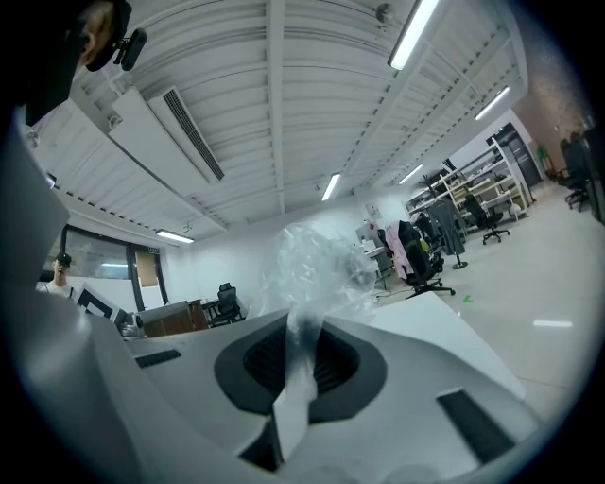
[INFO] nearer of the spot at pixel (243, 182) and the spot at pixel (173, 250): spot at pixel (243, 182)
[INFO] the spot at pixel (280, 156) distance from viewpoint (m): 2.01
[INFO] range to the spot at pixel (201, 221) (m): 3.19
